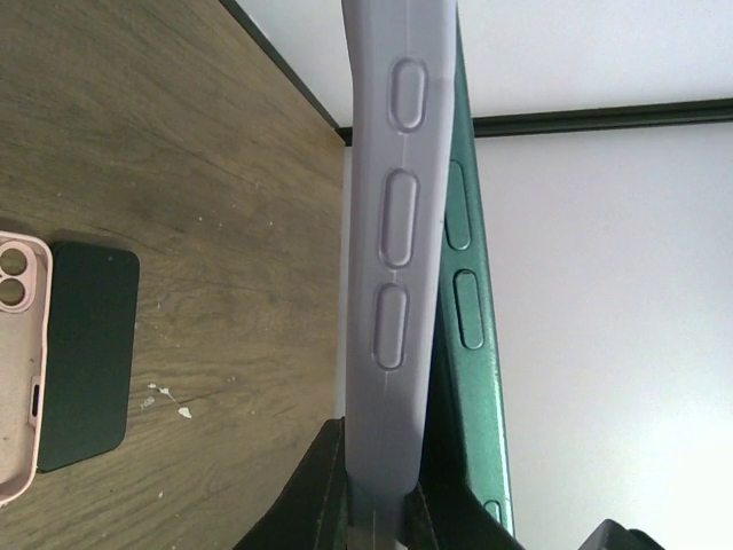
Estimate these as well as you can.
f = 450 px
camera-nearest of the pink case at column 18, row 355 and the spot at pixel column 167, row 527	The pink case at column 18, row 355
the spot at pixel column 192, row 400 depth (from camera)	0.424 m
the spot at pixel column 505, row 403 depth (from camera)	0.784 m
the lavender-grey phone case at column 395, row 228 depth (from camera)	0.057 m
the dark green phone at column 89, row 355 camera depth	0.305 m
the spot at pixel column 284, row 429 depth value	0.611 m
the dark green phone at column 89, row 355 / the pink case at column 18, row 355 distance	0.047 m
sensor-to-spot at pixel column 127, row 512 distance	0.349 m
